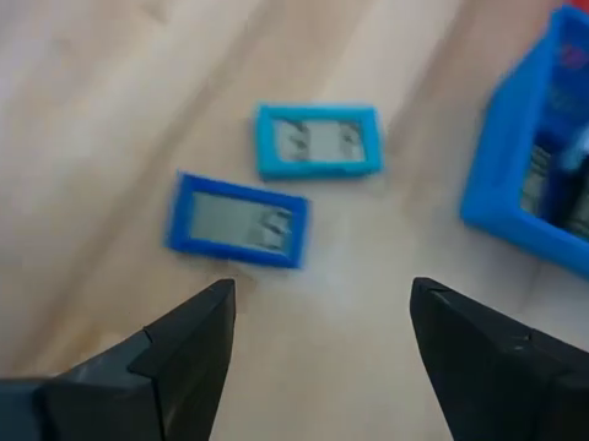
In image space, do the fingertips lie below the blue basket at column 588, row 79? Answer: yes
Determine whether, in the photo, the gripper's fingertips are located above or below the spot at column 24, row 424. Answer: above
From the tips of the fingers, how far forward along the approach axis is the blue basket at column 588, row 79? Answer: 13.7 centimetres
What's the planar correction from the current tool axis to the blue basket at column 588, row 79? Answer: right: 15.5 centimetres and up: 5.7 centimetres
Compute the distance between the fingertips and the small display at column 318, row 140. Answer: 11.0 centimetres
